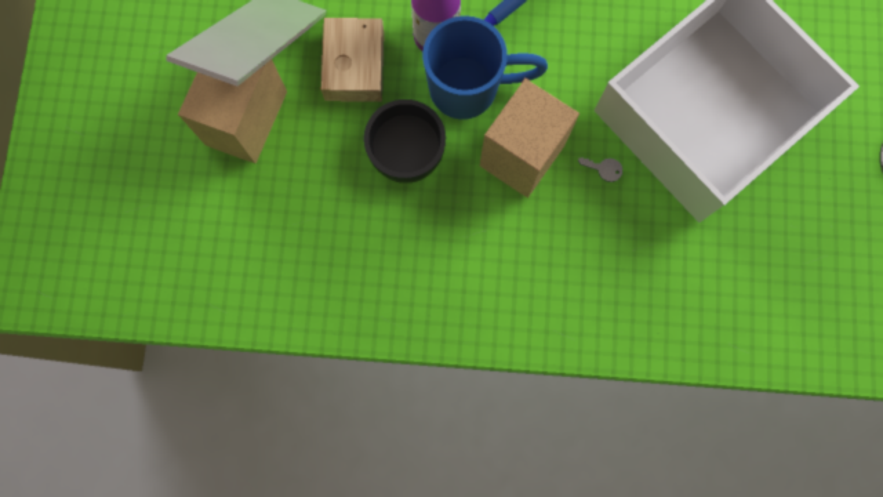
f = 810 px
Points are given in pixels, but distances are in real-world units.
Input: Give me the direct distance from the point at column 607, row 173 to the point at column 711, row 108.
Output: 12.3 cm
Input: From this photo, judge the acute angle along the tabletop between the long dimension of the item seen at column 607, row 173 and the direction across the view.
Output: 29 deg
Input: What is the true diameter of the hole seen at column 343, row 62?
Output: 1.7 cm
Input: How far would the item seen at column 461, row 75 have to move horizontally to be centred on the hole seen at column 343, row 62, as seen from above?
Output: 11.6 cm
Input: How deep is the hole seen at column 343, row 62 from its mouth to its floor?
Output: 0.4 cm
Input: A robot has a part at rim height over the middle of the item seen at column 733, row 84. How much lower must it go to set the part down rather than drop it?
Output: 6.6 cm
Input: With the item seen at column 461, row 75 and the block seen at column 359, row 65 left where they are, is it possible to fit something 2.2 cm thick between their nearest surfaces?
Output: yes
